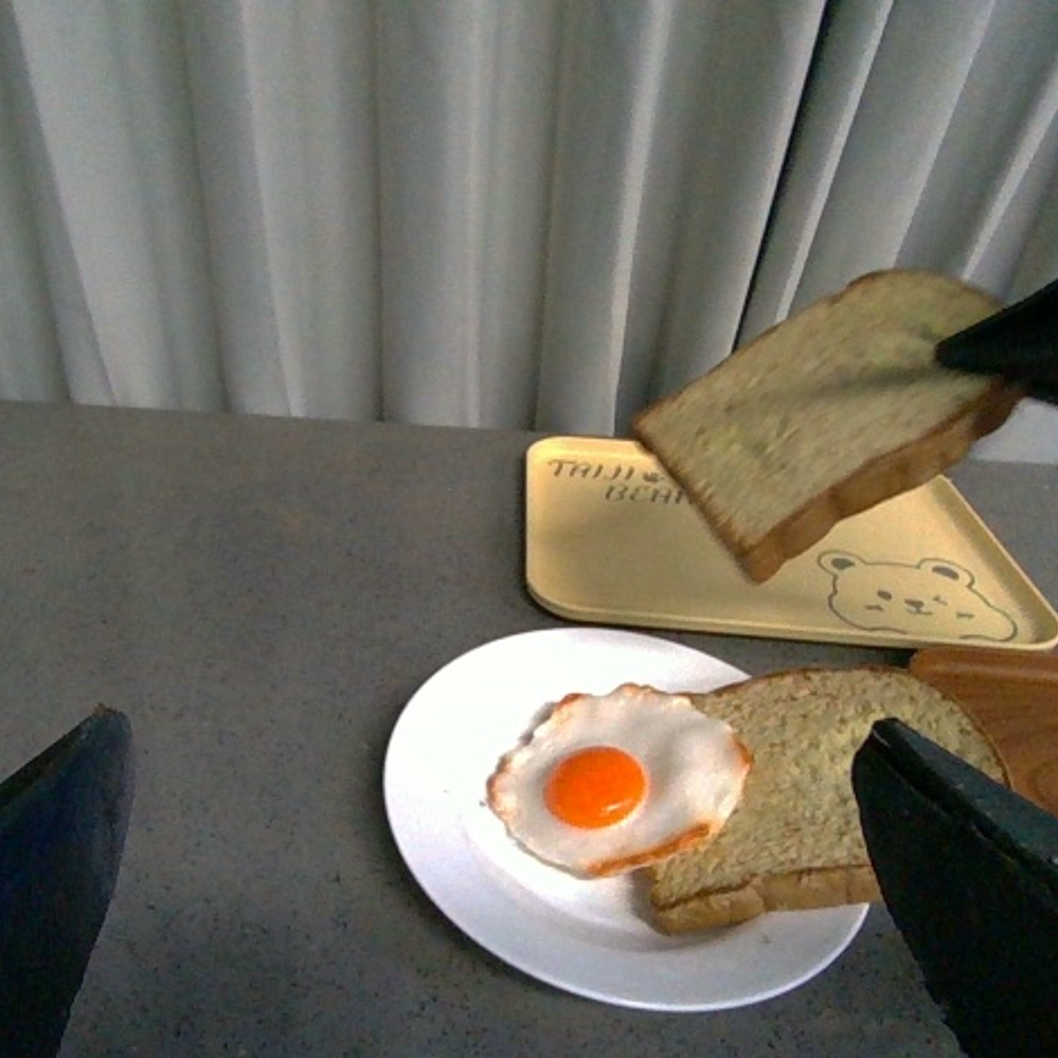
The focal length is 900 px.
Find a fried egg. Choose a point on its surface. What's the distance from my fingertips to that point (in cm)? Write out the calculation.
Where the fingertips would meet: pixel (485, 742), depth ≈ 10.2 cm
Fried egg: pixel (629, 777), depth ≈ 37.5 cm
Forward = object depth - fingertip depth = 37.5 - 10.2 = 27.3 cm
Right of the fingertips ≈ 8.4 cm
Down from the fingertips ≈ 7.3 cm
Total distance = √(forward² + right² + down²) = √(27.3² + 8.4² + 7.3²) = 29.5 cm
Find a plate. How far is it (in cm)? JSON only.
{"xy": [579, 935], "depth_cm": 33.7}
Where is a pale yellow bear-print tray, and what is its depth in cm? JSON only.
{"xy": [910, 575], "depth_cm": 57.0}
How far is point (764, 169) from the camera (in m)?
0.603
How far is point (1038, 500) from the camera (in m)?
0.666
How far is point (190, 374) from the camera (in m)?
0.758
